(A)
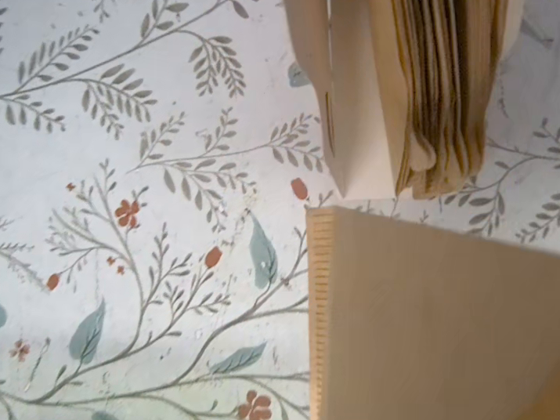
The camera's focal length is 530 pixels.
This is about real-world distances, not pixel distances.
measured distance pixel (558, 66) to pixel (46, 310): 0.260 m
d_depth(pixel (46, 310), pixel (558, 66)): 0.050 m
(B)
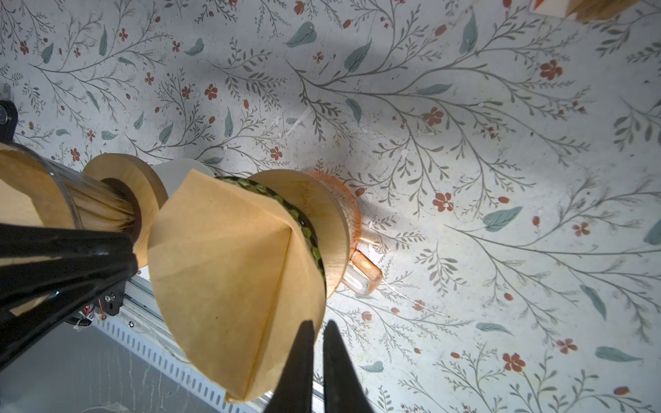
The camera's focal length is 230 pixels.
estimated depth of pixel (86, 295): 0.095 m
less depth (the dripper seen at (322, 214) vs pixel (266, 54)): the dripper seen at (322, 214)
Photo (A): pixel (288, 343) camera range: 0.237 m
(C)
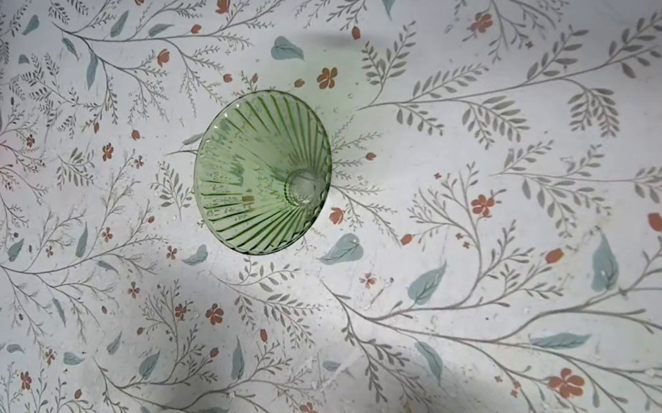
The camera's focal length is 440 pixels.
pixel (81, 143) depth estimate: 0.427 m
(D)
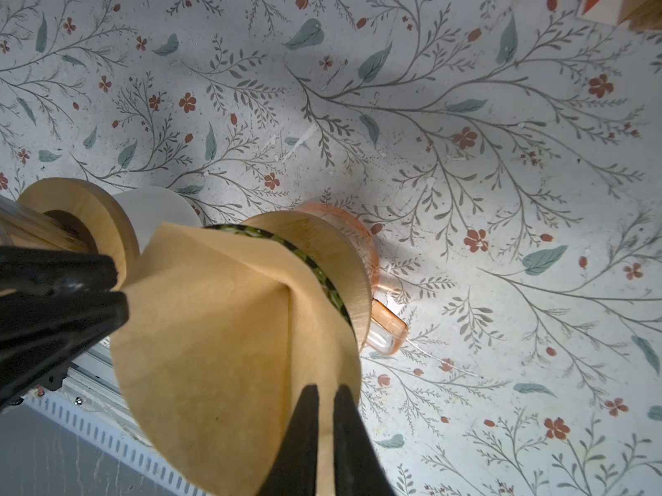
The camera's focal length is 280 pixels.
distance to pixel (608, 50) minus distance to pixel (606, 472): -0.046 m
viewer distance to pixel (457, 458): 0.260 m
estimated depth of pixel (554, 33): 0.195 m
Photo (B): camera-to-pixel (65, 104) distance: 0.338 m
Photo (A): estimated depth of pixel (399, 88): 0.173 m
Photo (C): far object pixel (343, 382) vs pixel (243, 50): pixel (243, 50)
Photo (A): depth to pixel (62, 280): 0.270 m
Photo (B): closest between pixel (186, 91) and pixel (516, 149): pixel (516, 149)
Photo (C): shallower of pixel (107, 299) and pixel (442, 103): pixel (442, 103)
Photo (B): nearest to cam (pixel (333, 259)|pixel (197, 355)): pixel (197, 355)
